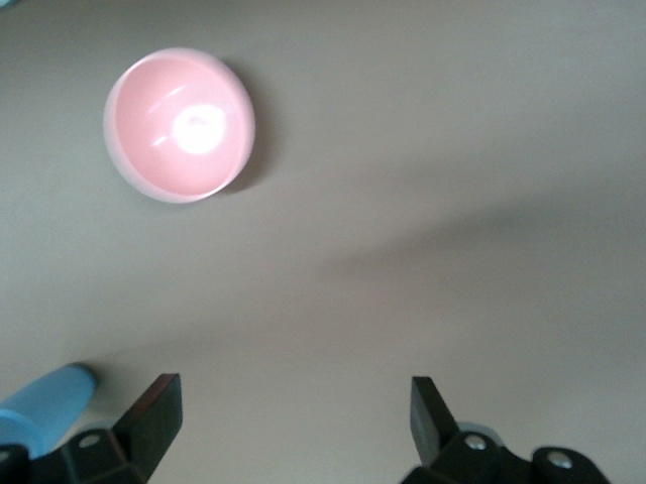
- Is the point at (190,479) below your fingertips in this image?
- Yes.
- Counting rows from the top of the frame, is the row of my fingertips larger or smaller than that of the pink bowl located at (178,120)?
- Larger.
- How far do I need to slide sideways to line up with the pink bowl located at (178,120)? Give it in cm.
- 14 cm left.
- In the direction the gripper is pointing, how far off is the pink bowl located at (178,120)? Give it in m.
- ~0.26 m.
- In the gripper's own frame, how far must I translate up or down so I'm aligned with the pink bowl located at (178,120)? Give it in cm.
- 16 cm up.
